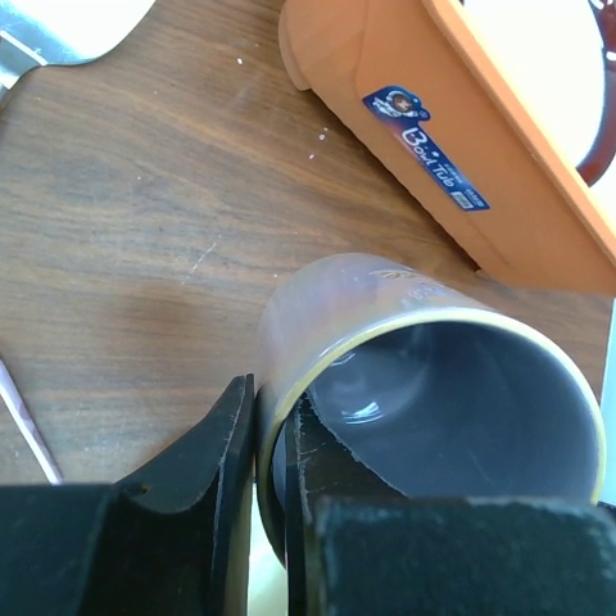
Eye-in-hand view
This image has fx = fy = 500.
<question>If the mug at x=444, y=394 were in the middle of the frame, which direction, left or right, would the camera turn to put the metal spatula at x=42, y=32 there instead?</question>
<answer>left</answer>
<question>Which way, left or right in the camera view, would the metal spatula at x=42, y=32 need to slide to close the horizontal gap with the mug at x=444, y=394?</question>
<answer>right</answer>
